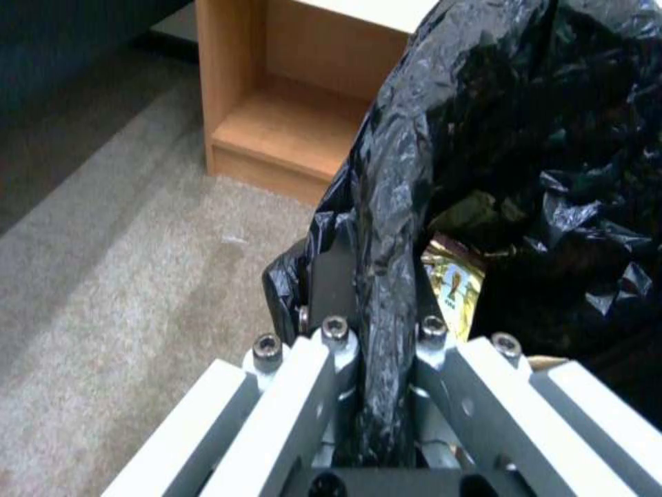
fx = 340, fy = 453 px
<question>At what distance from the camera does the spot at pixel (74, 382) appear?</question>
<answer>40.2 cm</answer>
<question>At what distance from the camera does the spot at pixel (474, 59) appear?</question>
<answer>12.7 cm</answer>
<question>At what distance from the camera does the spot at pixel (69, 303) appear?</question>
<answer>46.3 cm</answer>
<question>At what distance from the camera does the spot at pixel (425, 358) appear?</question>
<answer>9.4 cm</answer>
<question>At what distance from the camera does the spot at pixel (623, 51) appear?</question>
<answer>14.3 cm</answer>
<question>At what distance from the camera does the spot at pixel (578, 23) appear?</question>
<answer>14.0 cm</answer>
